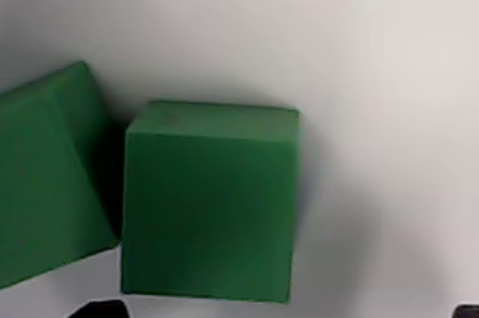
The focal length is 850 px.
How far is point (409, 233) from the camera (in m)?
0.124
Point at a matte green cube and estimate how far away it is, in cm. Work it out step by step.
Position in the image: (210, 193)
Edges: (124, 196), (295, 205)
Apparent size = sqrt((295 - 124)^2 + (205 - 196)^2) = 171 px
Actual size ≈ 2.1 cm
Distance from the camera = focal length * actual size / apparent size = 850 * 2.1 / 171 = 10.4 cm
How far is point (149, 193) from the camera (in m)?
0.100
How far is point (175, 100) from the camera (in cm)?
11.8
